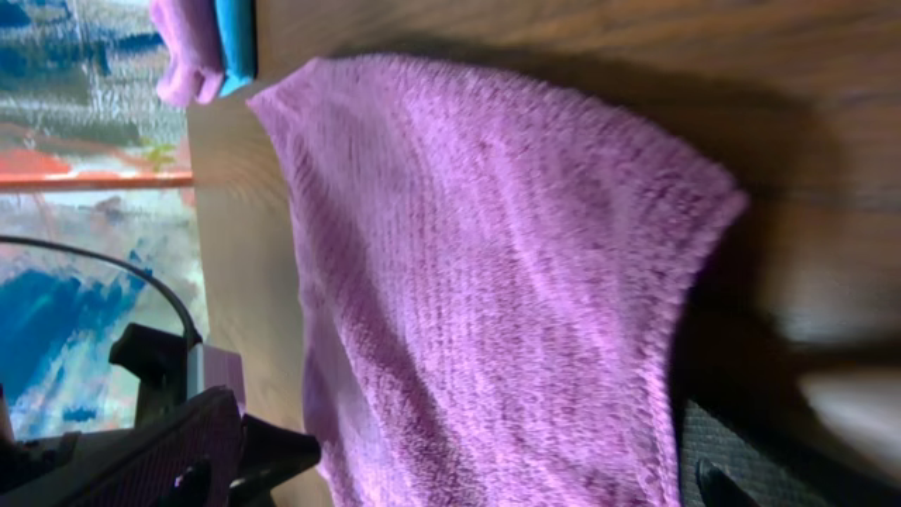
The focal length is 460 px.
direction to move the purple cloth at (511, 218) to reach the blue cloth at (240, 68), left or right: left
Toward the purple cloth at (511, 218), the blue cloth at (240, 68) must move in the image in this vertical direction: down.
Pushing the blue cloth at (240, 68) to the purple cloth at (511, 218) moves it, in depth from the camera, closer
